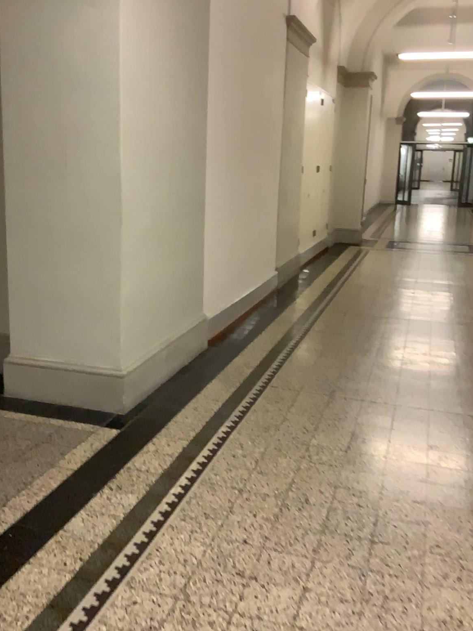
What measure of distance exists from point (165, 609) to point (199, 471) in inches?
39.9

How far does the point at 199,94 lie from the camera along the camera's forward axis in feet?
14.8

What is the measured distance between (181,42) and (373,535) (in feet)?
10.4

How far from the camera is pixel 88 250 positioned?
12.2 ft

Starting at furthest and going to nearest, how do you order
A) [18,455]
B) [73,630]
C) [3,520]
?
1. [18,455]
2. [3,520]
3. [73,630]

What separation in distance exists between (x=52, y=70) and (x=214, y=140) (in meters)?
1.47

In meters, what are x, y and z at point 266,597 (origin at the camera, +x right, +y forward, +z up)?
(0.10, 2.36, -0.98)

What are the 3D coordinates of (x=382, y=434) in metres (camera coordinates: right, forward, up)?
(0.83, 3.79, -0.67)

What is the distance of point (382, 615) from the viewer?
2302 millimetres

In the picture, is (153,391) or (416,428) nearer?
(416,428)

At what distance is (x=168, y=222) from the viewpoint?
431 cm

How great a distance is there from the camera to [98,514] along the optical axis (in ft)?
9.27

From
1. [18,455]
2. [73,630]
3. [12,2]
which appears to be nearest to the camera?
[73,630]

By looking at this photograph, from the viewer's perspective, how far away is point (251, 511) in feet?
9.59

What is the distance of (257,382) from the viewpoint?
4545mm

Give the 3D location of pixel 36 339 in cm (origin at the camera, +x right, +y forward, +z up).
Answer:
(-121, 396, -15)

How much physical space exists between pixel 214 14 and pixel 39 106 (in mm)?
1631

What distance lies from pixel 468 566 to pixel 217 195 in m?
3.14

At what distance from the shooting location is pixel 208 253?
4.90 metres

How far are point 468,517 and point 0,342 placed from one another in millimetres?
3173

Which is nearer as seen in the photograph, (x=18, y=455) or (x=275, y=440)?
(x=18, y=455)

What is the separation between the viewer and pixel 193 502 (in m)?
2.97
